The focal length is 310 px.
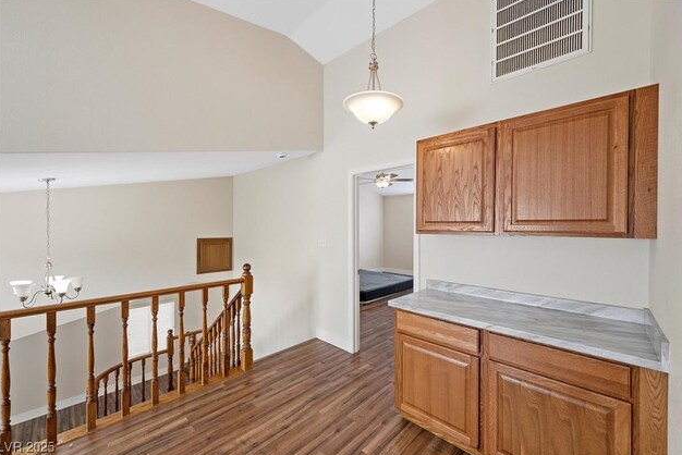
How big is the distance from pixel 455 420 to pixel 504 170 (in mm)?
1571

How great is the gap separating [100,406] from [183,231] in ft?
9.49

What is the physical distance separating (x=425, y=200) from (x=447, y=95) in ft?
3.27

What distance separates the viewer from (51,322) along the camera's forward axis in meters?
2.19

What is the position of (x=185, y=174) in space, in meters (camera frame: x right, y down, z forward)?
(-2.26, -0.77, 4.59)

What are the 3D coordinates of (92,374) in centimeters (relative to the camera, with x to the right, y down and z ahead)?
(-187, 111, 236)

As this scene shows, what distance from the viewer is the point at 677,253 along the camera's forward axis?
3.65 feet

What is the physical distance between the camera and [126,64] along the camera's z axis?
8.39 ft

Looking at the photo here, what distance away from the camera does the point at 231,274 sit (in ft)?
19.9

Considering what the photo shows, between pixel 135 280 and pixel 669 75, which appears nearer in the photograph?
pixel 669 75

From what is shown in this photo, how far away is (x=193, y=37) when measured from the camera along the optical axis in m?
2.89

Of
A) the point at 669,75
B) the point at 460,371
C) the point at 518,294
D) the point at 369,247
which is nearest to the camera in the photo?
the point at 669,75

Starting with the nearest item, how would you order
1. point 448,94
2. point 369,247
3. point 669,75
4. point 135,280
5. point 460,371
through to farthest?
point 669,75 → point 460,371 → point 448,94 → point 135,280 → point 369,247

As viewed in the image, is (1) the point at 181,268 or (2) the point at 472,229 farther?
(1) the point at 181,268

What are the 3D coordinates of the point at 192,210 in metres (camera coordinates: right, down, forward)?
(-2.66, -0.30, 5.65)

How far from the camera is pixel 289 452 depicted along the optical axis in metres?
2.02

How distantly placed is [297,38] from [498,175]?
113 inches

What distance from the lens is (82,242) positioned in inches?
181

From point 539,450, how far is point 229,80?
368cm

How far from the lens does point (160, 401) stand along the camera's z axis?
2575 millimetres

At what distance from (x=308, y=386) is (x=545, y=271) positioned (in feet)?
7.01

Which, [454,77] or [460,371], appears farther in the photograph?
[454,77]

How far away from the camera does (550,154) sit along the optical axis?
1.80 metres
